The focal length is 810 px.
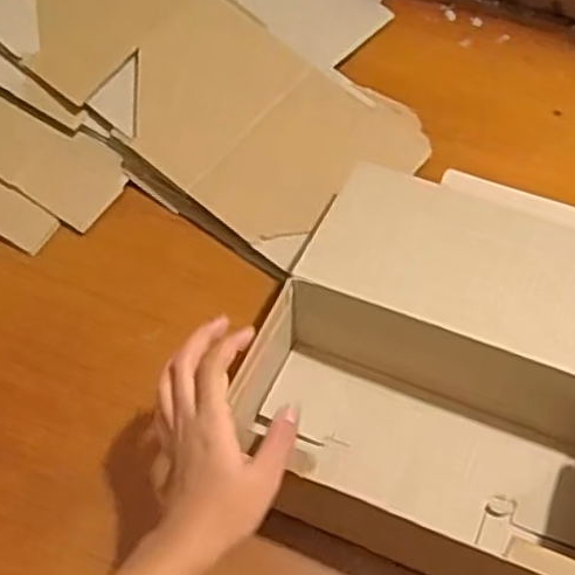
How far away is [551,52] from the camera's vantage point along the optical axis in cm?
81.5

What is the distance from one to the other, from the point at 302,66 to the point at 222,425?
1.326 ft

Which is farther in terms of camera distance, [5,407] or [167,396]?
[5,407]

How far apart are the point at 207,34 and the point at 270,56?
0.06m

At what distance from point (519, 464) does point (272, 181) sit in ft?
1.03

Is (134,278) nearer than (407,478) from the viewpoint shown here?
No

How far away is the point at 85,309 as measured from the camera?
695mm

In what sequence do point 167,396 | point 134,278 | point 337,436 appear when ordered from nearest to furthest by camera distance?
point 167,396 → point 337,436 → point 134,278

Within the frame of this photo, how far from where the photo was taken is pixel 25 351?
2.234 feet

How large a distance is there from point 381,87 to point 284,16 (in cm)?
11.8

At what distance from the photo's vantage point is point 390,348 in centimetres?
67.3

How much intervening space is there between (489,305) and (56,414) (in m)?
0.35

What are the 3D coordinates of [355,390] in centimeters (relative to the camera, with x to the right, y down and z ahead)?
(5.7, 8.6, 66.3)

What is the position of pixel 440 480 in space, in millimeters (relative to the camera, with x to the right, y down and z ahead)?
(117, 149, 609)

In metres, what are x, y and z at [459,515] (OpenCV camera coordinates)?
(0.127, 0.168, 0.582)

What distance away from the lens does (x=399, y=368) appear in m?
0.67

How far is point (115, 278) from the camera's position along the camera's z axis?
0.70m

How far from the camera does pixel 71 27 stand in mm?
771

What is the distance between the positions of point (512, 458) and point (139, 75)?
0.47 m

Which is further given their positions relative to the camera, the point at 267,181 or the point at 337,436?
the point at 267,181

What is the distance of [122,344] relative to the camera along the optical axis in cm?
67.6

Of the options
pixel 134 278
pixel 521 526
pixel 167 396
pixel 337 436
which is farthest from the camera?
pixel 134 278

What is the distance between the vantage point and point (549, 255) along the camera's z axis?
0.60m
